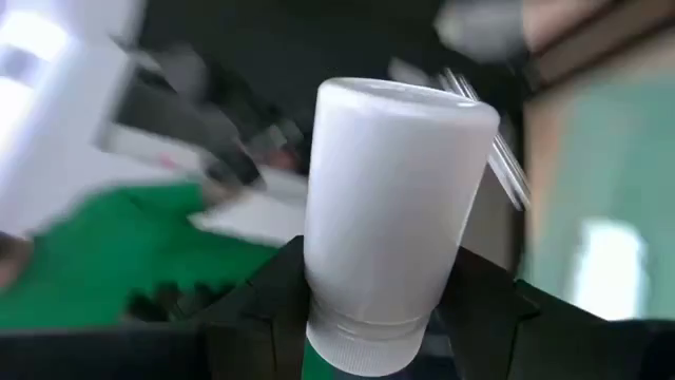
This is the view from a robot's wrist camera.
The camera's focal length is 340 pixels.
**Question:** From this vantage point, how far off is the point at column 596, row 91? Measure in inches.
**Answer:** 12.6 in.

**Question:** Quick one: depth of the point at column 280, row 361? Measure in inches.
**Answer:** 2.7 in.

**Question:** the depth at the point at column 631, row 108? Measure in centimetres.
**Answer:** 28.7 cm.

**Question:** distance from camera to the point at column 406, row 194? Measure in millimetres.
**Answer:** 69 mm.

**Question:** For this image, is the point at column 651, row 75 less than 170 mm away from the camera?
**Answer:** Nope.

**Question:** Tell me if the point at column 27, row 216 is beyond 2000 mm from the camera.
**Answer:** Nope.

